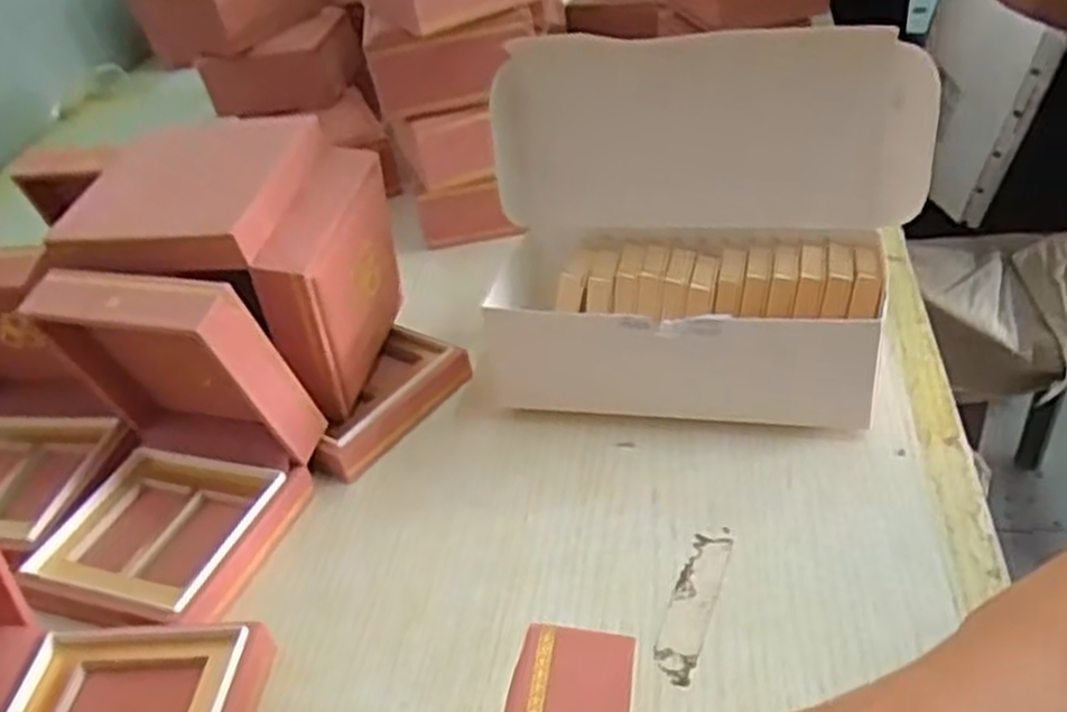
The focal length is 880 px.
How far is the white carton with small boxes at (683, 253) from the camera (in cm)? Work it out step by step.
Opposite edges: (494, 160), (933, 160)
Real span ≈ 19.6 cm
Span in pixels = 933 − 494 = 439 px
Distance from the camera = focal length × real span / span in pixels = 880 × 19.6 / 439 = 39.3 cm
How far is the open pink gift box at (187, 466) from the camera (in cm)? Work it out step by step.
Opposite edges: (167, 277), (167, 622)
Real span ≈ 13.7 cm
Span in pixels = 622 − 277 = 345 px
Distance from the camera = focal length × real span / span in pixels = 880 × 13.7 / 345 = 34.9 cm
